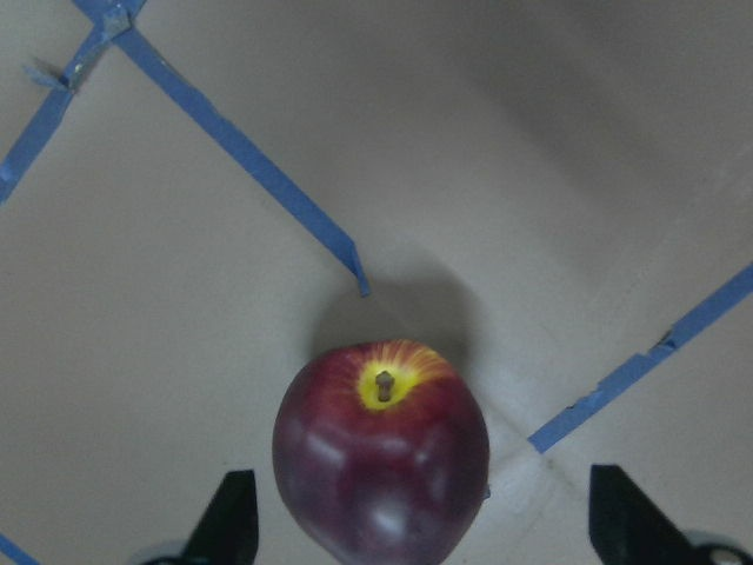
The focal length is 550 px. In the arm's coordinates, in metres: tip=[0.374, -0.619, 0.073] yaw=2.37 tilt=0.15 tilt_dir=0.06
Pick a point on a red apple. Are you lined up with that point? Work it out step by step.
Red apple: at (380, 444)
Spot straight below the gripper: (419, 468)
Offset right in the picture ~ -0.013 m
Offset up in the picture ~ 0.006 m
Picture right, in the arm's axes = (cos(yaw), sin(yaw)) = (cos(2.37), sin(2.37)) = (-0.717, 0.697)
Picture up, in the arm's axes = (-sin(yaw), cos(yaw)) = (-0.697, -0.717)
Move = offset right * picture right + offset up * picture up = -0.013 * (-0.717, 0.697) + 0.006 * (-0.697, -0.717) = (0.005, -0.013) m
New position = tip + move = (0.374, -0.619) + (0.005, -0.013) = (0.379, -0.632) m
Length of the move = sqrt(0.005**2 + (-0.013)**2) = 0.014 m
Lined up (within 0.02 m)? 0.014 < 0.02, so yes
